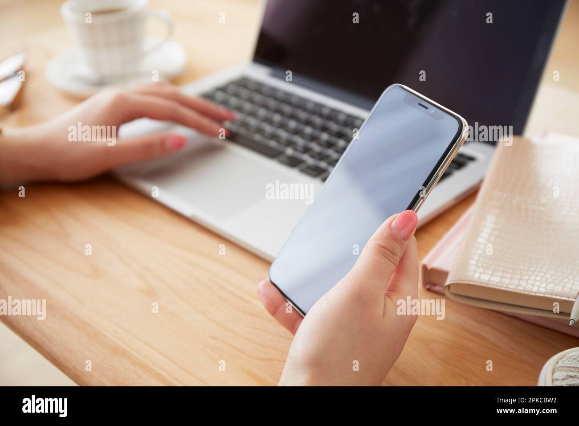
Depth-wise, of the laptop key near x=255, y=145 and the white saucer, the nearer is the laptop key.
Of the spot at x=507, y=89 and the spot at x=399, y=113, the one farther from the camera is the spot at x=507, y=89.
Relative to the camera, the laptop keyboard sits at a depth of 27.2 inches.
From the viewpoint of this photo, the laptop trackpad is 25.1 inches away.
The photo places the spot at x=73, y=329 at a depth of 20.7 inches.
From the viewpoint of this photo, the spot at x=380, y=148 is 20.8 inches away.
